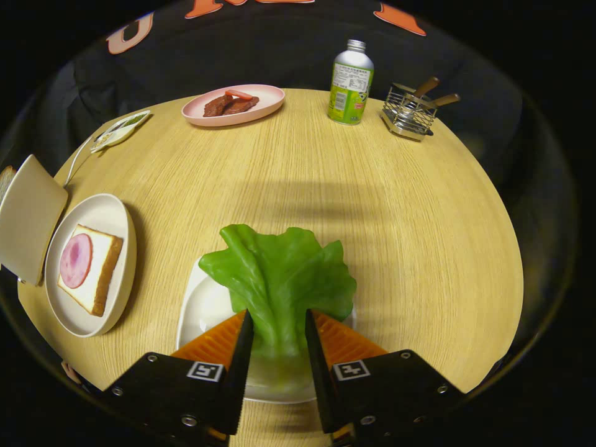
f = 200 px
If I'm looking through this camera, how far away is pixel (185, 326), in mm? 124 millimetres
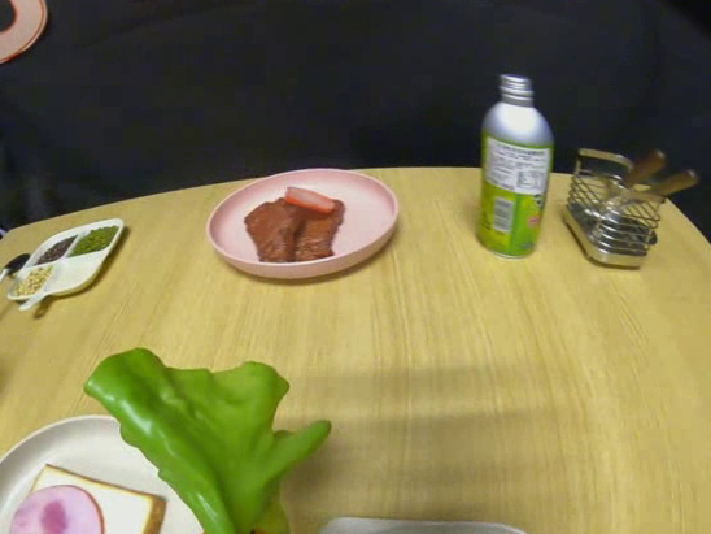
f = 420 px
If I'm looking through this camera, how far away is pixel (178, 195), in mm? 600 millimetres
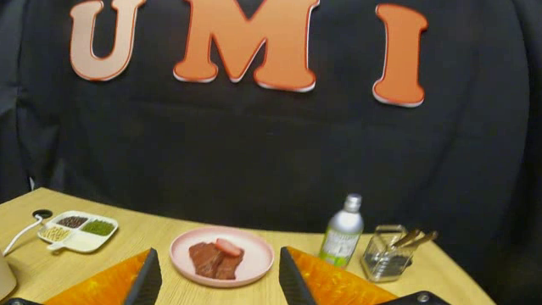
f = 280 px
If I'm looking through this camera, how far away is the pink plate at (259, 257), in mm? 508 millimetres
